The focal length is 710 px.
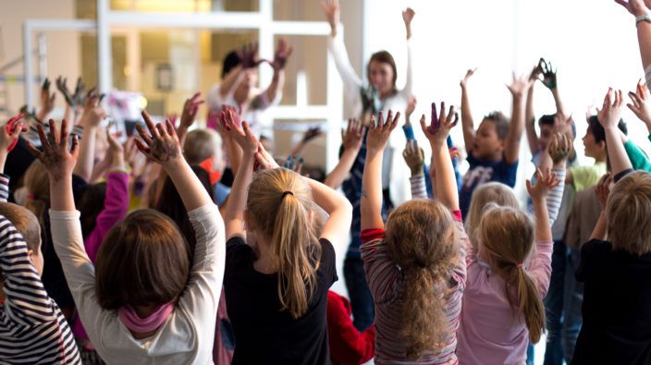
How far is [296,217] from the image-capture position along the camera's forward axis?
151 centimetres

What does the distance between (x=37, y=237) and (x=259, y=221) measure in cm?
51

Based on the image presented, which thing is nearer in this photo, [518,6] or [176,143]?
[176,143]

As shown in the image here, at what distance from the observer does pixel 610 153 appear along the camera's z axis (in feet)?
6.77

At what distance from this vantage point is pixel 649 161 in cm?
229

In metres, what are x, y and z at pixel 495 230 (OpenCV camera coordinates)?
(0.46, 0.13, 1.92)

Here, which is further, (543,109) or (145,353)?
(543,109)

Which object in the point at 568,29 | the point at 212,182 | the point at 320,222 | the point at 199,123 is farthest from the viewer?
the point at 199,123

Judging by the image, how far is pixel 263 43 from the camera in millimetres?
5395

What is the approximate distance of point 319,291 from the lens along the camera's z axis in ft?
5.12

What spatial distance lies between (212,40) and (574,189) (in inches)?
290

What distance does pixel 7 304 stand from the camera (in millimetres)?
1345

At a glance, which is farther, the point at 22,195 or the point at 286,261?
the point at 22,195

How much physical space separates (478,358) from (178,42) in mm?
8070

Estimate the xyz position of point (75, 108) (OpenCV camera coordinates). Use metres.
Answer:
(-1.12, -0.33, 3.17)

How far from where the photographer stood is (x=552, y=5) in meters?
4.92

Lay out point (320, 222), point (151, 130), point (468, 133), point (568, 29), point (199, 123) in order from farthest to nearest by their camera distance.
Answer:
1. point (199, 123)
2. point (568, 29)
3. point (468, 133)
4. point (320, 222)
5. point (151, 130)

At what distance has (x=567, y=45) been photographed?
471 centimetres

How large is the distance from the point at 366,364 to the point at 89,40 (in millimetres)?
6988

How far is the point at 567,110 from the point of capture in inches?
107

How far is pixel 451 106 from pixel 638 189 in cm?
51

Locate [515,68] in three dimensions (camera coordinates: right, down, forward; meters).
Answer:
(1.40, -0.84, 5.20)

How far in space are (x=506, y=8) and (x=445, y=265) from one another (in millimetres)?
4053
